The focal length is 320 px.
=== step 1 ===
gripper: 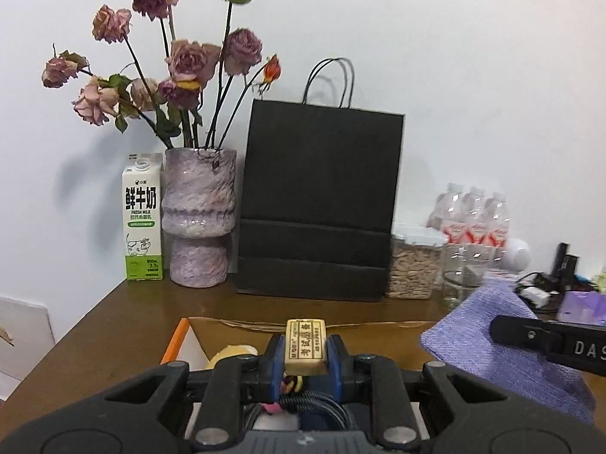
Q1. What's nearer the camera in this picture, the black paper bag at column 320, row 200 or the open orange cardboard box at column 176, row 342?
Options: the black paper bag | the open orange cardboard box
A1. the open orange cardboard box

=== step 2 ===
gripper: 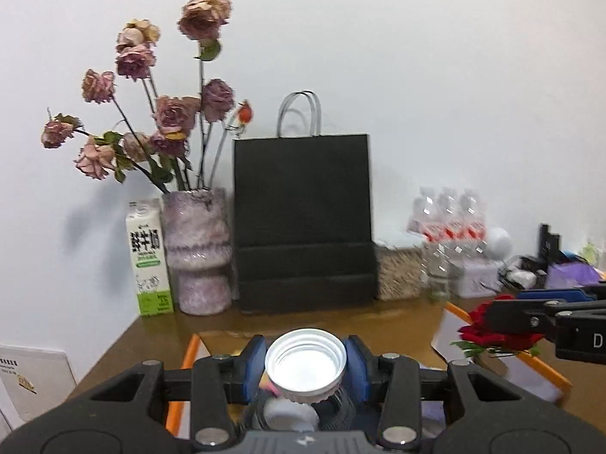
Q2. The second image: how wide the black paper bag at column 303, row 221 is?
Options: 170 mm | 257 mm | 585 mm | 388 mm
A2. 257 mm

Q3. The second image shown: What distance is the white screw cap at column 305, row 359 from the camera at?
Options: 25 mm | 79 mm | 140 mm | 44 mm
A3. 140 mm

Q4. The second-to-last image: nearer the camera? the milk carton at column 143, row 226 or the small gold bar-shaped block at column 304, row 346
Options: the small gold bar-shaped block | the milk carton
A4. the small gold bar-shaped block

